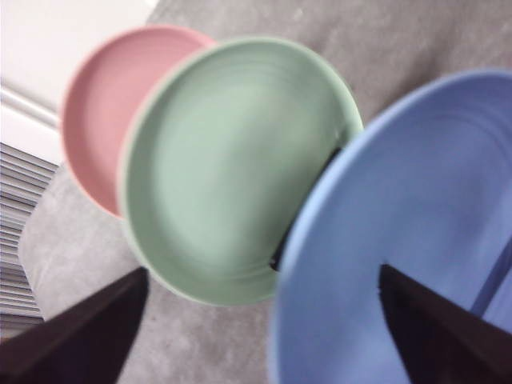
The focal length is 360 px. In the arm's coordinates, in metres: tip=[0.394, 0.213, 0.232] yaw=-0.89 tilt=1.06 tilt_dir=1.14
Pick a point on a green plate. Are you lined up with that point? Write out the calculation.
Green plate: pixel (235, 135)
Spot straight below the gripper: (296, 290)
Offset right in the image ≈ -0.071 m
Offset up in the image ≈ 0.133 m
Image right, in the arm's axes = (cos(yaw), sin(yaw)) = (cos(-0.89), sin(-0.89)) = (0.629, -0.777)
Image up, in the arm's axes = (-sin(yaw), cos(yaw)) = (0.777, 0.629)
Move = offset right × image right + offset up × image up = -0.071 × (0.629, -0.777) + 0.133 × (0.777, 0.629) = (0.059, 0.139) m
Target = tip + move = (0.394, 0.213) + (0.059, 0.139) = (0.453, 0.352) m
Length of the move = √(0.059² + 0.139²) = 0.151 m
Lined up (within 0.02 m)? 0.151 ≥ 0.02, so no
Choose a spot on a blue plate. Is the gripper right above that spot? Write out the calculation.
Blue plate: pixel (414, 198)
Spot straight below the gripper: (296, 290)
Offset right in the image ≈ 0.038 m
Offset up in the image ≈ 0.050 m
Image right, in the arm's axes = (cos(yaw), sin(yaw)) = (cos(-0.89), sin(-0.89)) = (0.629, -0.777)
Image up, in the arm's axes = (-sin(yaw), cos(yaw)) = (0.777, 0.629)
Move = offset right × image right + offset up × image up = 0.038 × (0.629, -0.777) + 0.050 × (0.777, 0.629) = (0.063, 0.002) m
Target = tip + move = (0.394, 0.213) + (0.063, 0.002) = (0.457, 0.215) m
Length of the move = √(0.063² + 0.002²) = 0.063 m
Lined up (within 0.02 m)? 0.063 ≥ 0.02, so no
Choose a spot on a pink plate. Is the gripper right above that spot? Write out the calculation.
Pink plate: pixel (110, 84)
Spot straight below the gripper: (296, 290)
Offset right in the image ≈ -0.193 m
Offset up in the image ≈ 0.224 m
Image right, in the arm's axes = (cos(yaw), sin(yaw)) = (cos(-0.89), sin(-0.89)) = (0.629, -0.777)
Image up, in the arm's axes = (-sin(yaw), cos(yaw)) = (0.777, 0.629)
Move = offset right × image right + offset up × image up = -0.193 × (0.629, -0.777) + 0.224 × (0.777, 0.629) = (0.053, 0.291) m
Target = tip + move = (0.394, 0.213) + (0.053, 0.291) = (0.447, 0.504) m
Length of the move = √(0.053² + 0.291²) = 0.296 m
Lined up (within 0.02 m)? 0.296 ≥ 0.02, so no
